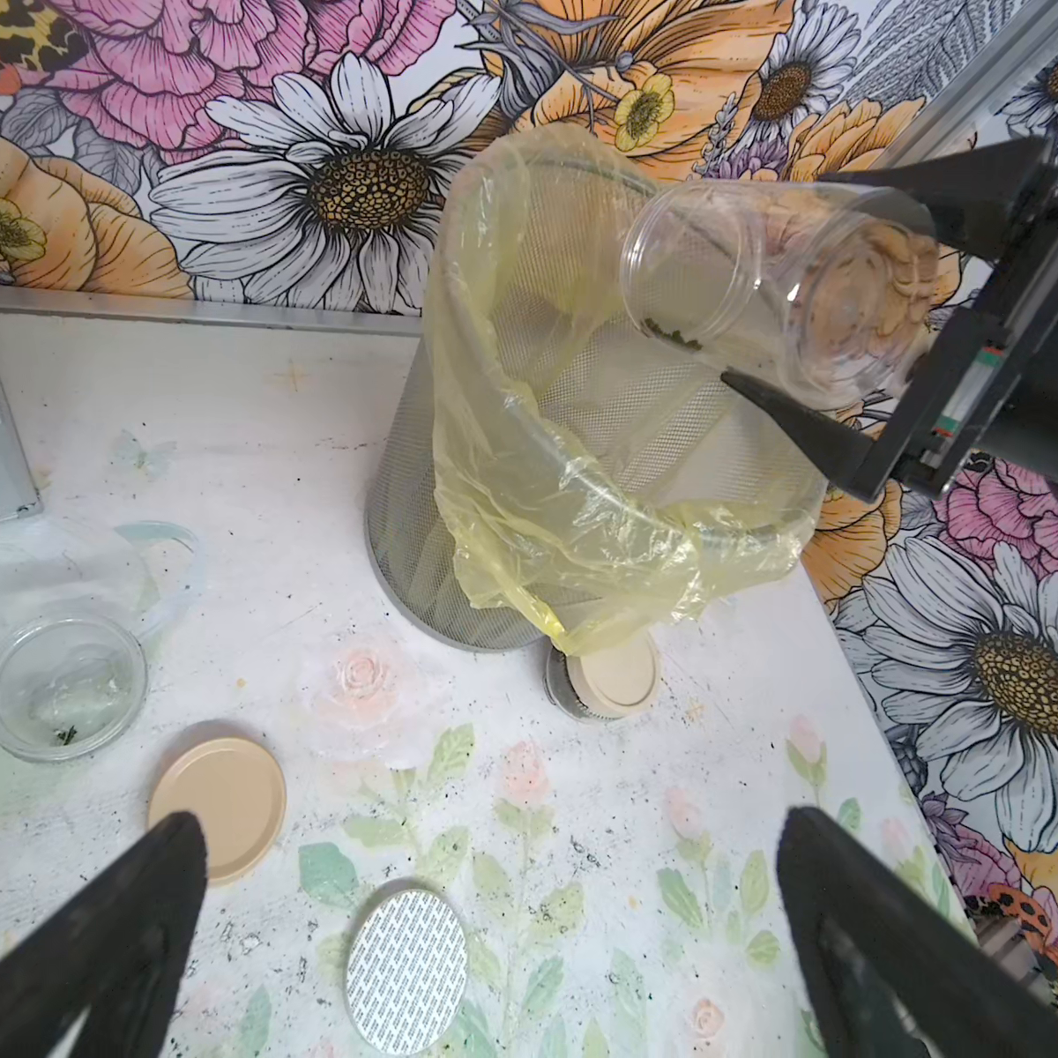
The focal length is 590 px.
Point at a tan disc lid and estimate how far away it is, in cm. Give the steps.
Location: (222, 784)
Edge pixels: (178, 759), (269, 848)
Span in the image = √((269 − 178)² + (848 − 759)²) = 127 px
True span ≈ 7.9 cm
Depth = focal length × true span / span in the image = 590 × 7.9 / 127 = 36.7 cm
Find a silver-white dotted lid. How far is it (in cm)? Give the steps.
Location: (405, 982)
Edge pixels: (346, 971), (465, 971)
Span in the image = 465 − 346 = 119 px
True span ≈ 7.8 cm
Depth = focal length × true span / span in the image = 590 × 7.8 / 119 = 38.7 cm
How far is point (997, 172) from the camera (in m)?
0.21
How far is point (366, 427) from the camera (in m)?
0.56
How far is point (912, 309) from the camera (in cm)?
24.3
